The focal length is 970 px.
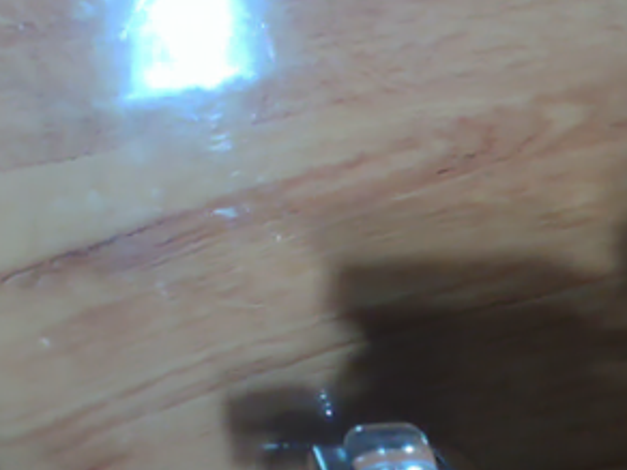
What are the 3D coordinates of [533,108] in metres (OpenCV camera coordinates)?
(0.091, -0.052, 0.414)

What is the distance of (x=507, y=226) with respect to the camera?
418 millimetres

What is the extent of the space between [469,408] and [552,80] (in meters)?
0.14

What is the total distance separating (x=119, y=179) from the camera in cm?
40.5

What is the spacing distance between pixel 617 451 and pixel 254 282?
17.2 centimetres

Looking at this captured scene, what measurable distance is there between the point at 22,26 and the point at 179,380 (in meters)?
0.16

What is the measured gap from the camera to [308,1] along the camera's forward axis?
403mm

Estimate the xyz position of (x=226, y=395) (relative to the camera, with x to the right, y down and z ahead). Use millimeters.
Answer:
(-38, 70, 418)

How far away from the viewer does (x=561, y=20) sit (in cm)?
41.1

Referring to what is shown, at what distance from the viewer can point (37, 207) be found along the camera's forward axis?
40.4cm

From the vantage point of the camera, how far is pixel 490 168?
41.5cm

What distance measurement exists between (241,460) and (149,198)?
0.12 m

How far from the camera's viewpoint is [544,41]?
411mm

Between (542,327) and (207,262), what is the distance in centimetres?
14.5

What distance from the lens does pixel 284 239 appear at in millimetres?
413

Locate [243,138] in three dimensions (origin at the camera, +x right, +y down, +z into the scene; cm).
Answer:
(-2.9, -4.1, 40.7)

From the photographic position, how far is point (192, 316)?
41.4cm

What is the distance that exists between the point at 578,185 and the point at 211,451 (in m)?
0.19
